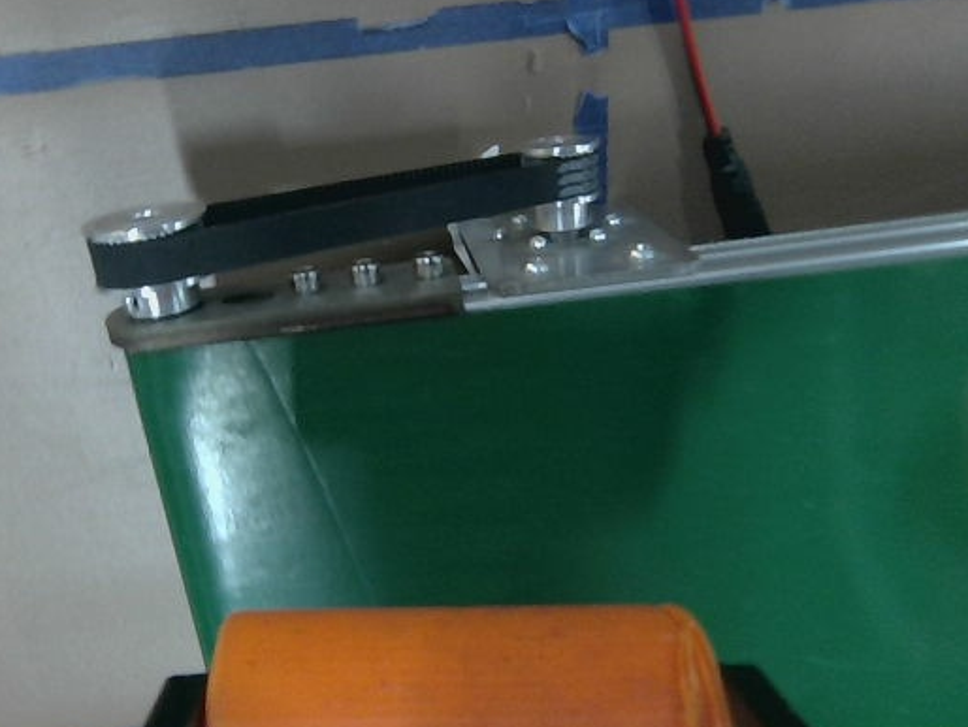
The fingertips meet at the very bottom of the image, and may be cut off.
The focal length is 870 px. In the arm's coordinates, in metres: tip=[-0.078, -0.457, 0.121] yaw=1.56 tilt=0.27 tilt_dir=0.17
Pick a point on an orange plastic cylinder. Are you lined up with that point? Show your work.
Orange plastic cylinder: pixel (417, 718)
Spot straight below the gripper: (426, 529)
Offset right in the picture: about -0.009 m
Offset up in the picture: about 0.017 m (measured in the arm's xy plane; from this camera angle, the point appears below the landing spot)
Picture right, in the arm's axes = (cos(yaw), sin(yaw)) = (cos(1.56), sin(1.56)) = (0.011, 1.000)
Picture up, in the arm's axes = (-sin(yaw), cos(yaw)) = (-1.000, 0.011)
Move = offset right * picture right + offset up * picture up = -0.009 * (0.011, 1.000) + 0.017 * (-1.000, 0.011) = (-0.017, -0.009) m
Goal = tip + move = (-0.078, -0.457) + (-0.017, -0.009) = (-0.095, -0.466) m
Distance to move = sqrt((-0.017)^2 + (-0.009)^2) = 0.019 m
Lined up (within 0.02 m)? 0.019 < 0.02, so yes
